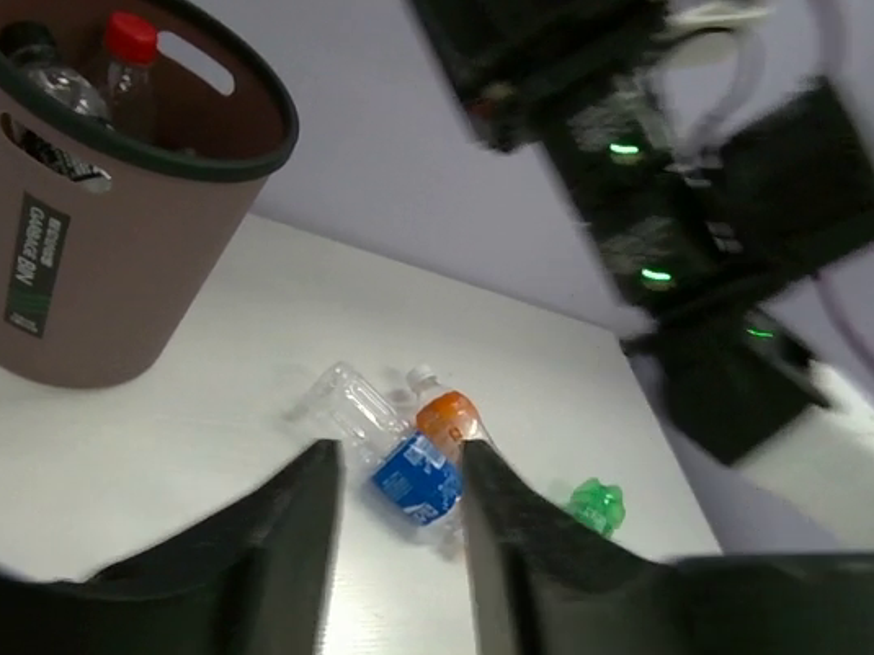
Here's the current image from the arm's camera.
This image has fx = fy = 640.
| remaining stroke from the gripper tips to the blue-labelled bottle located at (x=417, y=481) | 20.8cm. |
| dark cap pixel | (x=25, y=38) |
